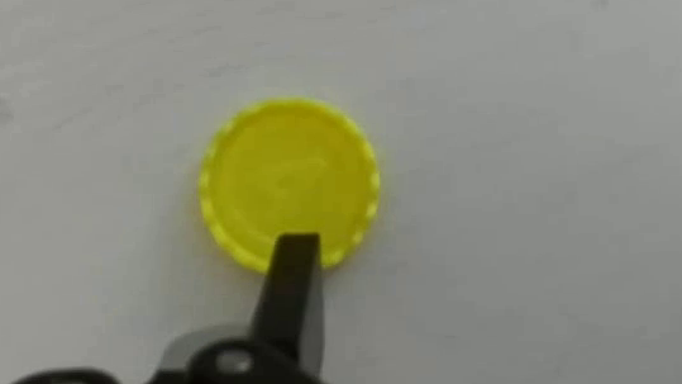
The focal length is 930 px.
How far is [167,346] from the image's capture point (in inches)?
6.70

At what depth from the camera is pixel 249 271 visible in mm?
170

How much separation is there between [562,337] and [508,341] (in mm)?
10

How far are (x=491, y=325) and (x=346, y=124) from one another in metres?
0.046

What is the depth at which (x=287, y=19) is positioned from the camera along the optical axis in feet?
0.551

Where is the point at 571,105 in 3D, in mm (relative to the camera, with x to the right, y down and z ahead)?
(43, -16, 171)

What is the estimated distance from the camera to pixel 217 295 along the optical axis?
17.0 centimetres

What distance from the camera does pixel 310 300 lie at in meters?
0.137

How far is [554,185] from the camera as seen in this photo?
0.172m

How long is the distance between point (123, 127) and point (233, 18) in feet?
0.091

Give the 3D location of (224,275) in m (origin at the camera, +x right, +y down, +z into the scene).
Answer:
(-0.021, 0.015, 0.170)

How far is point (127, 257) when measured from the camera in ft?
0.556

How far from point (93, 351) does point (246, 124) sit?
4.9 centimetres

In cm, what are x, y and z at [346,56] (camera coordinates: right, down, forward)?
(0.1, -2.5, 16.9)

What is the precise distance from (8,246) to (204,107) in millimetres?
42

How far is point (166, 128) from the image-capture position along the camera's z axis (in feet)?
0.552

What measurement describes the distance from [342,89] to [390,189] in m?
0.020

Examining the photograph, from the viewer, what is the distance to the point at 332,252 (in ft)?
0.552
